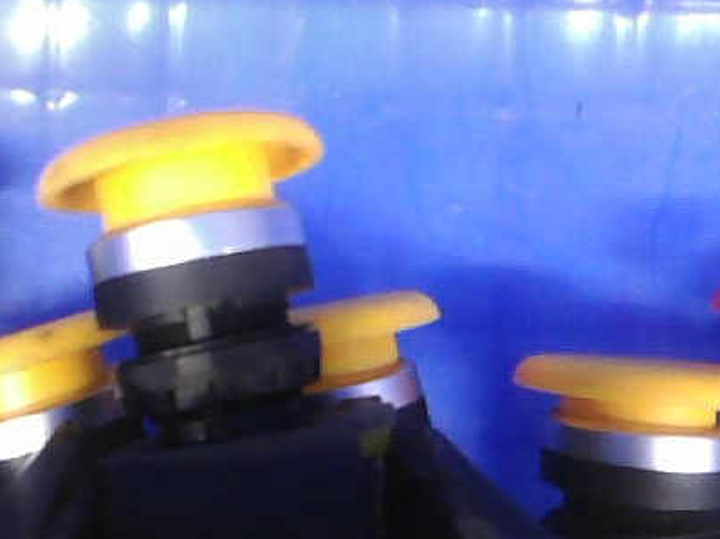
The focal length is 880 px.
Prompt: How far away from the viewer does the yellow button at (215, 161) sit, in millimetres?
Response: 113 mm.

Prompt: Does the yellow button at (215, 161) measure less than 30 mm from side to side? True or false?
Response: True.

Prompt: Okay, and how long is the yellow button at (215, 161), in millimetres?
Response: 40 mm.

